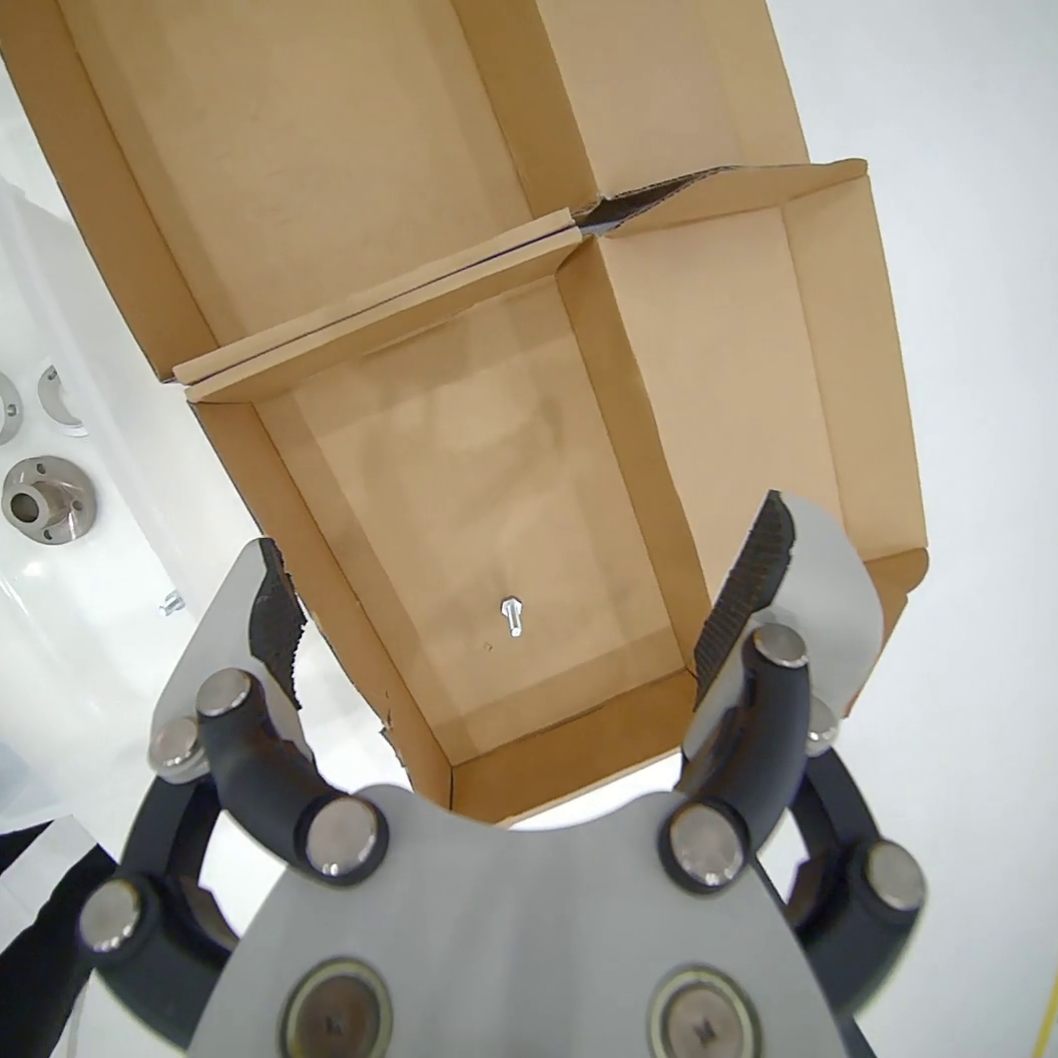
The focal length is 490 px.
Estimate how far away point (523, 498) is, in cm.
33.0
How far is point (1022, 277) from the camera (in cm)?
41.8
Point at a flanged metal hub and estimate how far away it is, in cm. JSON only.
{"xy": [41, 495], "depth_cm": 27.1}
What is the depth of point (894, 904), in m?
0.06
